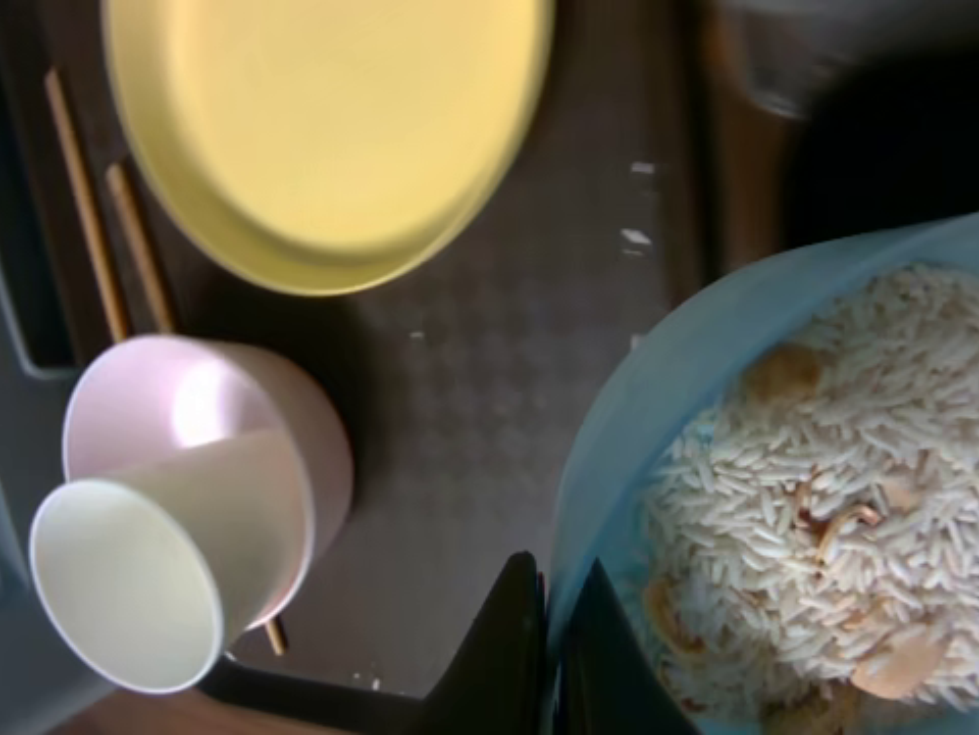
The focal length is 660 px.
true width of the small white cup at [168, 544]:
9 centimetres
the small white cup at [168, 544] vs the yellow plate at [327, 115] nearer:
The small white cup
